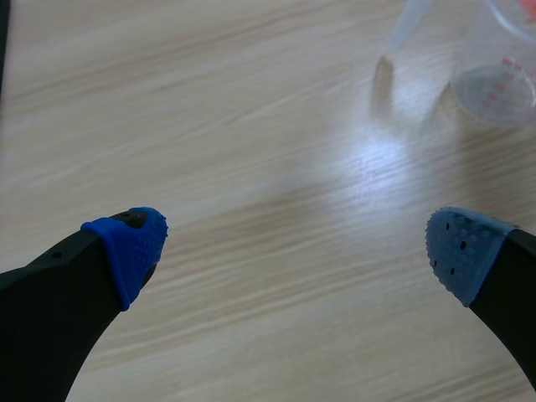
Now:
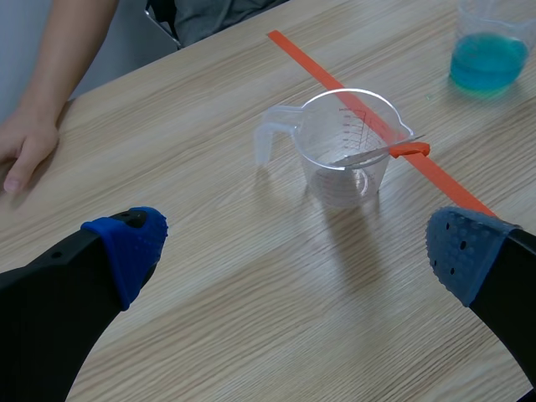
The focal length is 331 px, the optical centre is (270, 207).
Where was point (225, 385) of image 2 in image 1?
[310, 308]
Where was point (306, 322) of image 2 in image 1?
[423, 257]
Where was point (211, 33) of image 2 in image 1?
out of view
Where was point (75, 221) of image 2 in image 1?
[139, 79]
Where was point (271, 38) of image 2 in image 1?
out of view
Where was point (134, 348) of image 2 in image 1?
[199, 241]
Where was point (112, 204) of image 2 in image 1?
[186, 67]
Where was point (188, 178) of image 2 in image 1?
[286, 53]
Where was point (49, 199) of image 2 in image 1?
[109, 48]
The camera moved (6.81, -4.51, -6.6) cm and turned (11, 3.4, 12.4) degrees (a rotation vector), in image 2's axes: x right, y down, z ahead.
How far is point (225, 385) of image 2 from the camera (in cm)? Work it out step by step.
Match in image 1: (310, 308)
Lens distortion: small
Without the rotation = (310, 308) rotated by (-11, -3.4, -12.4) degrees = (322, 371)
Disparity in x = 322 - 225 = 97 px
Pixels from centre = 322 - 270 = 52 px
Depth = (focal length · move right - pixels from centre · move ahead) / disparity = (331 · 6.81 - 52 · (-6.6)) / 97 = (2254.11 - (-343.2)) / 97 = 2597.31 / 97 = 26.8 cm
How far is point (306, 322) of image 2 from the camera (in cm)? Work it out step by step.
Match in image 1: (423, 257)
Lens distortion: small
Without the rotation = (423, 257) rotated by (-11, -3.4, -12.4) degrees = (419, 289)
Disparity in x = 419 - 306 = 113 px
Pixels from centre = 419 - 270 = 149 px
Depth = (focal length · move right - pixels from centre · move ahead) / disparity = (331 · 6.81 - 149 · (-6.6)) / 113 = (2254.11 - (-983.4)) / 113 = 3237.51 / 113 = 28.7 cm
